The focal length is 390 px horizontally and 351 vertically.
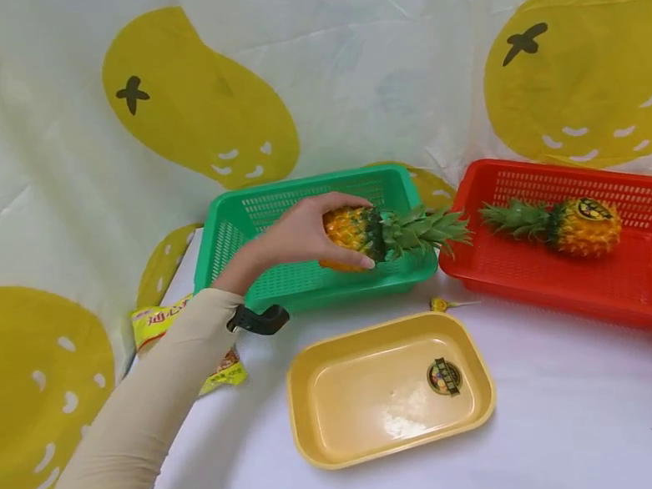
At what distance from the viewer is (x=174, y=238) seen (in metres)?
0.785

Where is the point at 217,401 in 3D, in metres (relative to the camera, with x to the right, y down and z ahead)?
(-0.152, 0.249, 0.595)

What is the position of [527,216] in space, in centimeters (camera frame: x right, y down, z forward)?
(31.7, -4.9, 58.1)

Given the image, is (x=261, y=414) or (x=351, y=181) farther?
(x=351, y=181)

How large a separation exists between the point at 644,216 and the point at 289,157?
0.587 meters

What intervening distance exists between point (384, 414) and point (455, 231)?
10.96 inches

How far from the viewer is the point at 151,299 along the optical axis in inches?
28.88

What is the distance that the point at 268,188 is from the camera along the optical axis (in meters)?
0.706

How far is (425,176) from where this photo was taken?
2.234 ft

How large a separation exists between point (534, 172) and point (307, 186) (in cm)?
39.2

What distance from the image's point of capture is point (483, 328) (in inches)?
21.46

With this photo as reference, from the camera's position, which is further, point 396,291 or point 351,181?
point 351,181

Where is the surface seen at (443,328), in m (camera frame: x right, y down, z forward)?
(0.170, 0.136, 0.554)

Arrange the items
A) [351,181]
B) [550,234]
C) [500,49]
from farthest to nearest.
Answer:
1. [351,181]
2. [550,234]
3. [500,49]

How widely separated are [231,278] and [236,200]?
0.315m

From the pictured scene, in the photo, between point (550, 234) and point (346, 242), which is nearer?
point (346, 242)

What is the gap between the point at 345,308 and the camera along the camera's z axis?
62.2cm

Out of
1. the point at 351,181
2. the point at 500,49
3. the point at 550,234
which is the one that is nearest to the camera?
the point at 500,49

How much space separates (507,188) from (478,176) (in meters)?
0.058

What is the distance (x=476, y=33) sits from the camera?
0.456m

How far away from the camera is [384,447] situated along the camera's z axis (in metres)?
0.476

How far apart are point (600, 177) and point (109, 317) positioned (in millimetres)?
799

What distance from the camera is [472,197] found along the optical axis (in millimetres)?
662
